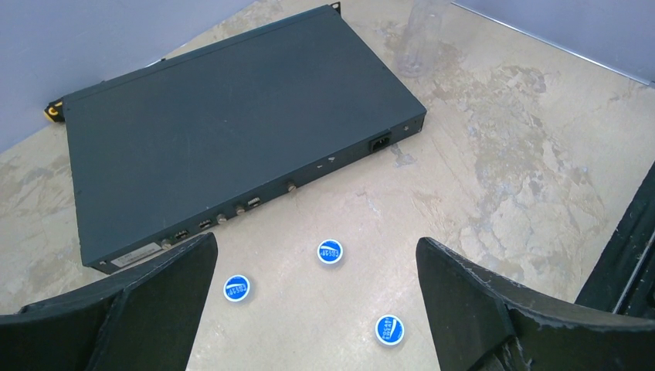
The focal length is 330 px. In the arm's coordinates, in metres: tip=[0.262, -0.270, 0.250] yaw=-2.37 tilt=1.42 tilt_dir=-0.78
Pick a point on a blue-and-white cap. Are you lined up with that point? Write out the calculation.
Blue-and-white cap: pixel (330, 249)
Where the gripper would land, going straight down: (339, 334)
Offset right in the image ~ -0.008 m
Offset up in the image ~ 0.088 m
Image right, in the arm's axes = (cos(yaw), sin(yaw)) = (cos(-2.37), sin(-2.37)) = (-0.717, -0.697)
Image up, in the arm's axes = (-sin(yaw), cos(yaw)) = (0.697, -0.717)
Move = offset right * image right + offset up * image up = -0.008 * (-0.717, -0.697) + 0.088 * (0.697, -0.717) = (0.067, -0.058) m
Goal = tip + move = (0.262, -0.270) + (0.067, -0.058) = (0.329, -0.328) m
Distance to move = sqrt(0.067**2 + (-0.058)**2) = 0.089 m
Lined up (within 0.02 m)? 0.089 >= 0.02, so no
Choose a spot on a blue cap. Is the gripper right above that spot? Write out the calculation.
Blue cap: pixel (237, 284)
Where the gripper would land, going straight down: (339, 334)
Offset right in the image ~ -0.110 m
Offset up in the image ~ 0.049 m
Image right, in the arm's axes = (cos(yaw), sin(yaw)) = (cos(-2.37), sin(-2.37)) = (-0.717, -0.697)
Image up, in the arm's axes = (-sin(yaw), cos(yaw)) = (0.697, -0.717)
Move = offset right * image right + offset up * image up = -0.110 * (-0.717, -0.697) + 0.049 * (0.697, -0.717) = (0.113, 0.042) m
Goal = tip + move = (0.262, -0.270) + (0.113, 0.042) = (0.375, -0.228) m
Distance to move = sqrt(0.113**2 + 0.042**2) = 0.121 m
Lined up (within 0.02 m)? 0.121 >= 0.02, so no
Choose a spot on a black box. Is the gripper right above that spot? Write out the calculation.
Black box: pixel (208, 131)
Where the gripper would land, going straight down: (339, 334)
Offset right in the image ~ -0.170 m
Offset up in the image ~ 0.240 m
Image right, in the arm's axes = (cos(yaw), sin(yaw)) = (cos(-2.37), sin(-2.37)) = (-0.717, -0.697)
Image up, in the arm's axes = (-sin(yaw), cos(yaw)) = (0.697, -0.717)
Move = offset right * image right + offset up * image up = -0.170 * (-0.717, -0.697) + 0.240 * (0.697, -0.717) = (0.289, -0.054) m
Goal = tip + move = (0.262, -0.270) + (0.289, -0.054) = (0.551, -0.324) m
Distance to move = sqrt(0.289**2 + (-0.054)**2) = 0.294 m
Lined up (within 0.02 m)? 0.294 >= 0.02, so no
